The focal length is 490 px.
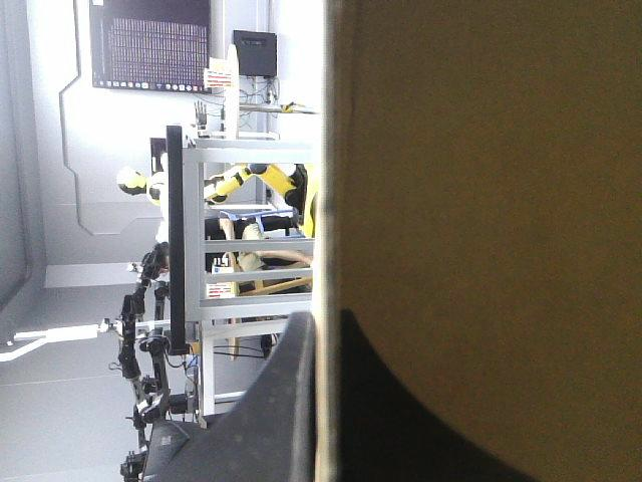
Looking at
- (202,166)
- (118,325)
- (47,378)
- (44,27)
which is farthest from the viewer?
(44,27)

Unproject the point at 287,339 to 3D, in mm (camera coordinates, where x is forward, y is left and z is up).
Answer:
(100, 6, -25)

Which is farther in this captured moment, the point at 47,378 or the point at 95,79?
the point at 95,79

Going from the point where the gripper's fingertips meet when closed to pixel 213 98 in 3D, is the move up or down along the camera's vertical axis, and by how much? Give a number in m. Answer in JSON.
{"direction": "up", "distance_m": 1.312}

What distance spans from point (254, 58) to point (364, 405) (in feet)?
18.197

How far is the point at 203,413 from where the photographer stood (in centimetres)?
207.3

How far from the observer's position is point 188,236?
1.687 meters

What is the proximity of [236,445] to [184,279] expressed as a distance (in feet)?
5.624

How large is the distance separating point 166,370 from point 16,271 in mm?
4099

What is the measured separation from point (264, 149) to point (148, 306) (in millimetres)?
1340

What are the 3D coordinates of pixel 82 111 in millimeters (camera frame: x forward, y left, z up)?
(5334, 2495, 1112)

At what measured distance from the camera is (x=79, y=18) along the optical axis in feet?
16.768

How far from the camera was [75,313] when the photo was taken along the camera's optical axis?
16.717 ft

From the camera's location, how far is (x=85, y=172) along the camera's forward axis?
217.04 inches

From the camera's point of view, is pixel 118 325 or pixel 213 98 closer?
pixel 118 325

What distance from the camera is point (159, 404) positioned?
2194 millimetres

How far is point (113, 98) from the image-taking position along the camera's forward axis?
5.362 metres

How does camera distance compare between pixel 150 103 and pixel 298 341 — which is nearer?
pixel 298 341

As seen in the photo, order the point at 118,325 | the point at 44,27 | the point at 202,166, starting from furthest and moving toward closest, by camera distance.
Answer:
the point at 44,27, the point at 118,325, the point at 202,166

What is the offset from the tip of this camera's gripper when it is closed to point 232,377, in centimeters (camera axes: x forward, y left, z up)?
(290.0, 51.5, -94.4)

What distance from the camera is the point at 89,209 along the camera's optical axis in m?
5.635

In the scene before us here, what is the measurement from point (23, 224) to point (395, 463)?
6.164 meters

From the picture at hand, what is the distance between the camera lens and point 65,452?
11.485ft

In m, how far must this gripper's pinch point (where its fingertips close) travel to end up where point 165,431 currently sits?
1.997

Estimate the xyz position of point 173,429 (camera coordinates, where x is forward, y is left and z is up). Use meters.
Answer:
(1.887, 0.542, -0.804)

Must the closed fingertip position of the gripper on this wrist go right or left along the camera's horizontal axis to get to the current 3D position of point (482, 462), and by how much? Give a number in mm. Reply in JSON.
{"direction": "right", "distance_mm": 18}

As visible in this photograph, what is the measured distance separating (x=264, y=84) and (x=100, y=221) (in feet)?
7.950
